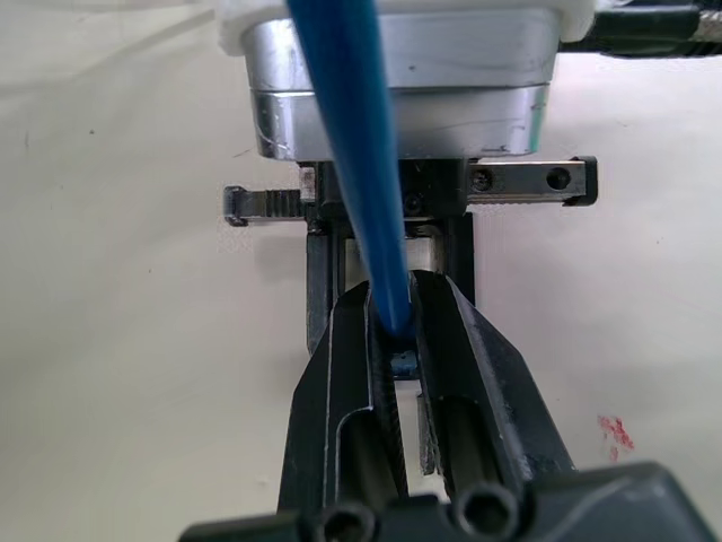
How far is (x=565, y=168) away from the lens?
4.70 inches

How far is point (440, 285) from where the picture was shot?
3.36 inches

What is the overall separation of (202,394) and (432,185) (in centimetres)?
10.5

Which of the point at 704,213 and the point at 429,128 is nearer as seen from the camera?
the point at 429,128

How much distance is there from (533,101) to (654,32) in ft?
0.15

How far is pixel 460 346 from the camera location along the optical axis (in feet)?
0.23

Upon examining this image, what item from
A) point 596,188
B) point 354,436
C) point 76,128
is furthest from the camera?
point 76,128

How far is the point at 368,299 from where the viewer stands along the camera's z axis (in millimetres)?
86

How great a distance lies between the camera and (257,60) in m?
0.07

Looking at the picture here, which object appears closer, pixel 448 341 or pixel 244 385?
pixel 448 341

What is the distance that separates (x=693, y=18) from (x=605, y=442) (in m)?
0.12

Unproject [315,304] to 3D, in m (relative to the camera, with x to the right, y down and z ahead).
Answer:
(-0.011, 0.009, 0.121)

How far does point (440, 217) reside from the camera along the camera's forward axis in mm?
113

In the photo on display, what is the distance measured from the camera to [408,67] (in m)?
0.07

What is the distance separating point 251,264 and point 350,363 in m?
0.10

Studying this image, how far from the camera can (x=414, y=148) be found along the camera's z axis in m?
0.07

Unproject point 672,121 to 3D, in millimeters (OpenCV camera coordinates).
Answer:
(124, -58, 172)

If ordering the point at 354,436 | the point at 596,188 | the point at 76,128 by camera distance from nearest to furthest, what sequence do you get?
1. the point at 354,436
2. the point at 596,188
3. the point at 76,128

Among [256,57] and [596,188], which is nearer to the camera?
[256,57]

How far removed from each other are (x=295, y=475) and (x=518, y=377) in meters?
0.04

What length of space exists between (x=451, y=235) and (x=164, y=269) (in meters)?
0.11

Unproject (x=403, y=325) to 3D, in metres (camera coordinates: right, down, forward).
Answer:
(0.008, 0.010, 0.077)

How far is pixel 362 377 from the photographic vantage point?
6.8 centimetres
